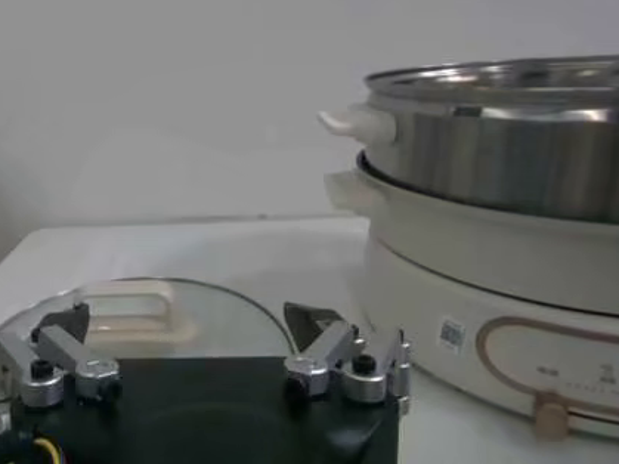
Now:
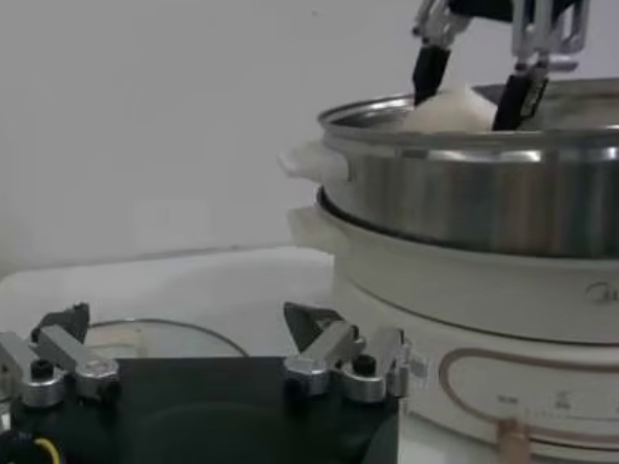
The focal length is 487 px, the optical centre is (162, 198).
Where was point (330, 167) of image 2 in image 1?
[376, 126]
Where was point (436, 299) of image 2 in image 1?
[478, 264]
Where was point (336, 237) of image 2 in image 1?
[376, 200]
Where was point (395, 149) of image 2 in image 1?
[447, 107]
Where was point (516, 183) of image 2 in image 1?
[577, 144]
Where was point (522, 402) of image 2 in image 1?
[563, 374]
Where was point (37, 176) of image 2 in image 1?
[68, 133]
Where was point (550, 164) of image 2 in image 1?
[618, 125]
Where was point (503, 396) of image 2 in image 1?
[543, 367]
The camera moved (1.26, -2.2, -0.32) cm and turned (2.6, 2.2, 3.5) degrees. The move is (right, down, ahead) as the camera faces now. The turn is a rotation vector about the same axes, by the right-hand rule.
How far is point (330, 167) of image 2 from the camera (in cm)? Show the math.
Match in image 1: (376, 126)
Lens distortion: small
With the camera's turn undone = (376, 126) rotated by (-2.6, -2.2, -3.5) degrees = (349, 137)
Disparity in y = 137 - 167 = -30 px
Pixels from centre = 137 - 198 = -61 px
Depth = (focal length × move down - pixels from centre × move ahead) / disparity = (487 × (-2.2) - (-61) × (-0.32)) / (-30) = (-1071.4 - 19.52) / (-30) = -1090.92 / (-30) = 36.4 cm
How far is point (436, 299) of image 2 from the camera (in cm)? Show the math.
Match in image 1: (478, 264)
Lens distortion: small
With the camera's turn undone = (478, 264) rotated by (-2.6, -2.2, -3.5) degrees = (458, 266)
Disparity in y = 266 - 299 = -33 px
Pixels from centre = 266 - 198 = 68 px
Depth = (focal length × move down - pixels from centre × move ahead) / disparity = (487 × (-2.2) - 68 × (-0.32)) / (-33) = (-1071.4 - (-21.76)) / (-33) = -1049.64 / (-33) = 31.8 cm
